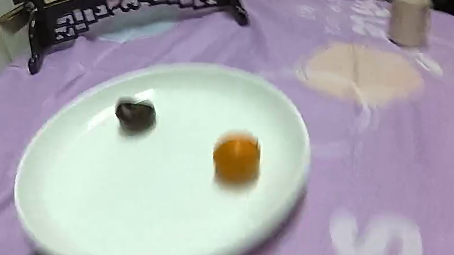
> If this image loads line by line from the top down, which of the dark fruit at (136, 114) or the small orange at (237, 157) appears on screen first?
the dark fruit
> If the pale cup slid into the dark fruit at (136, 114), which way would the dark fruit at (136, 114) get knocked from the camera's view, left or right?
left
> If tape were laid horizontally from the left edge of the picture, which would it reach only using more tape, the pale cup or the dark fruit at (136, 114)?
the pale cup
